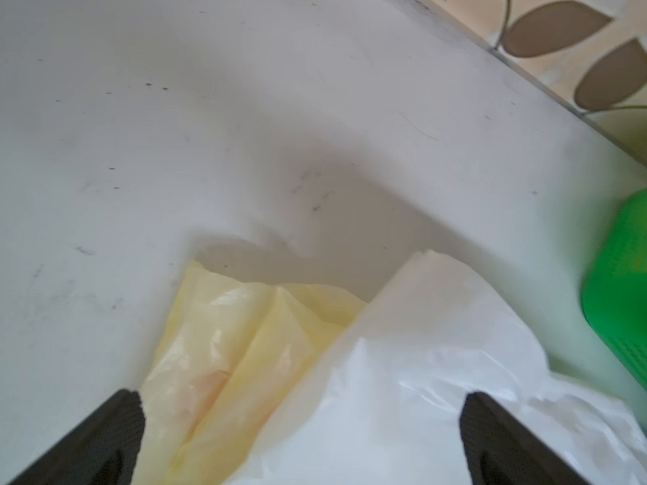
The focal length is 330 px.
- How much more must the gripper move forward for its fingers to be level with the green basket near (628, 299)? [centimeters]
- 19.2cm
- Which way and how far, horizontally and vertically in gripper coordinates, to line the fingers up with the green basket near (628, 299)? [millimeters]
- Right: 317mm / down: 121mm
